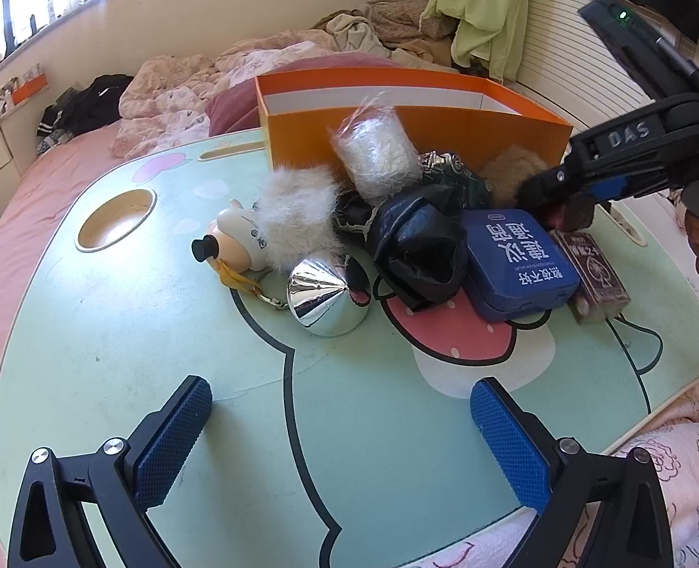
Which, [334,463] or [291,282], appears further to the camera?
[291,282]

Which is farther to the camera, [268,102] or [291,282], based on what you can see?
[268,102]

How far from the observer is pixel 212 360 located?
0.120 meters

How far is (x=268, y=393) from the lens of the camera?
113mm

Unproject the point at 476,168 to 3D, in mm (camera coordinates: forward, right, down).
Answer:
(187, 86, -79)

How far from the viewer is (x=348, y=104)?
0.801ft

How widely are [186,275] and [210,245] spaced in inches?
1.38

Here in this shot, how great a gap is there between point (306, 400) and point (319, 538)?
54 millimetres

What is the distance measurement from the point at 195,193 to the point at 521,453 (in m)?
0.242

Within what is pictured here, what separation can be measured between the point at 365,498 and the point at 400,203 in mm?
112

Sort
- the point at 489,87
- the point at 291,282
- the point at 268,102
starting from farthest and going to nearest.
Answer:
1. the point at 489,87
2. the point at 268,102
3. the point at 291,282

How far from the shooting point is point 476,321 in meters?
0.137

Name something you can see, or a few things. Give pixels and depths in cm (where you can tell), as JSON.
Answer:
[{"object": "orange box", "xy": [442, 128], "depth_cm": 15.7}, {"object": "cow keyring", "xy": [237, 248]}, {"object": "shiny metal cone", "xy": [327, 298], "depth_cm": 11.8}, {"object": "pale green cartoon tabletop", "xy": [92, 338], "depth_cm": 12.1}, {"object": "blue case", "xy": [517, 268], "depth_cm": 13.1}, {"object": "brown card pack", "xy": [592, 278], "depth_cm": 13.3}]

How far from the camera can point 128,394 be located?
105 millimetres

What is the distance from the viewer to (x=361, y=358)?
0.408 feet

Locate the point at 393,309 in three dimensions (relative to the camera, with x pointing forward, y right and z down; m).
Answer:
(0.140, 0.020, 0.012)

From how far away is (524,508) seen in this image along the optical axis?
0.265ft

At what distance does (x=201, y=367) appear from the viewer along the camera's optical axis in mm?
117
